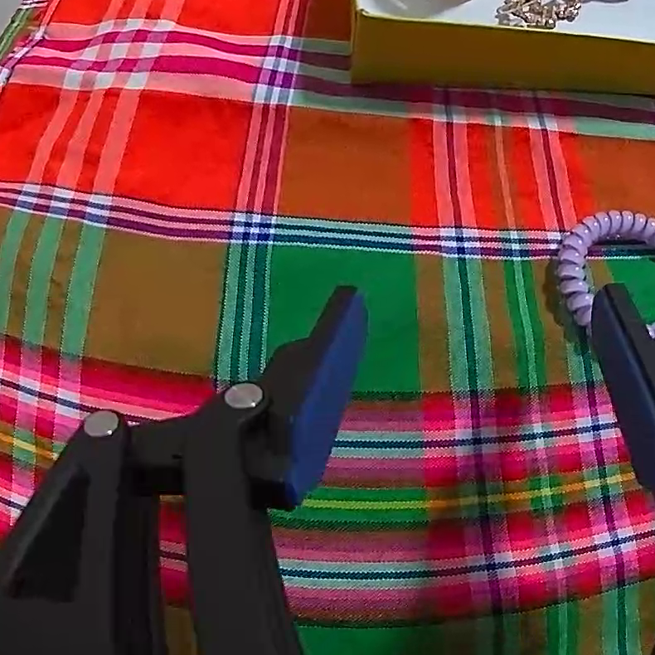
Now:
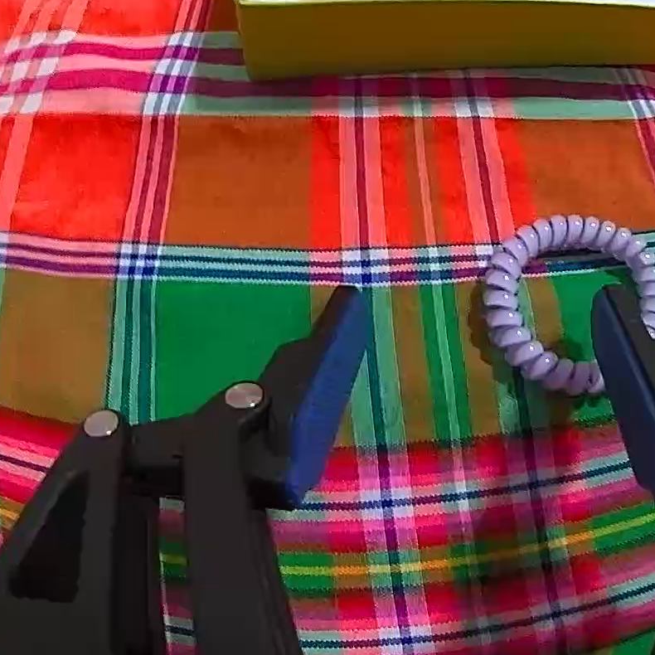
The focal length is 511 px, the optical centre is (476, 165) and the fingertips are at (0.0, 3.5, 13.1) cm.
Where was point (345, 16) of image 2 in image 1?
[438, 36]
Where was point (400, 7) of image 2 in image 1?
[481, 32]
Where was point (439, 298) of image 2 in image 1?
[519, 271]
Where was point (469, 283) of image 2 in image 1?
[543, 260]
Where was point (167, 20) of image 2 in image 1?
[265, 22]
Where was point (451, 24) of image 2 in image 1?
[521, 50]
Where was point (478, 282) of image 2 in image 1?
[551, 260]
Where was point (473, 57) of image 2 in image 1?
[539, 80]
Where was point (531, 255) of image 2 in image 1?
[593, 240]
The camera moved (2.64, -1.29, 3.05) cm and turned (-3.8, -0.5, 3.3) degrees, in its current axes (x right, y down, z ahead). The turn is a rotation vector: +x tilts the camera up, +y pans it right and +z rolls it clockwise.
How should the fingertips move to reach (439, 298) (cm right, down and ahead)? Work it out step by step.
Match in image 1: (519, 271)
Lens distortion: small
With the camera's turn undone = (519, 271) rotated by (3.8, 0.5, -3.3) degrees = (528, 233)
Parallax in x = 528 − 439 = 89 px
Pixels from centre = 528 − 476 = 52 px
Depth = (focal length × move right − pixels from centre × move ahead) ÷ parallax = (511 × 2.64 − 52 × 3.05) ÷ 89 = (1349.04 − 158.6) ÷ 89 = 1190.44 ÷ 89 = 13.4 cm
Right of the camera = (x − centre x) × depth ÷ focal length = (439 − 476) × 13.4 ÷ 511 = -1.0 cm
Down from the camera = (y − centre y) × depth ÷ focal length = (298 − 165) × 13.4 ÷ 511 = 3.5 cm
Offset = (right, down, depth) − fingertips = (-1.0, 3.5, 13.4) − (0.0, 3.5, 13.1) = (-1.0, 0.0, 0.3) cm
Is that point where the fingertips would close? yes
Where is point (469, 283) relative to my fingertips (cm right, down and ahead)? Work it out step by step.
Match in image 1: (543, 260)
Lens distortion: small
With the camera's turn undone = (543, 260) rotated by (3.8, 0.5, -3.3) degrees = (551, 221)
Parallax in x = 551 − 469 = 82 px
Pixels from centre = 551 − 476 = 75 px
Depth = (focal length × move right − pixels from centre × move ahead) ÷ parallax = (511 × 2.64 − 75 × 3.05) ÷ 82 = (1349.04 − 228.75) ÷ 82 = 1120.29 ÷ 82 = 13.7 cm
Right of the camera = (x − centre x) × depth ÷ focal length = (469 − 476) × 13.7 ÷ 511 = -0.2 cm
Down from the camera = (y − centre y) × depth ÷ focal length = (283 − 165) × 13.7 ÷ 511 = 3.2 cm
Offset = (right, down, depth) − fingertips = (-0.2, 3.2, 13.7) − (0.0, 3.5, 13.1) = (-0.2, -0.3, 0.6) cm
Is that point where the fingertips would close? maybe
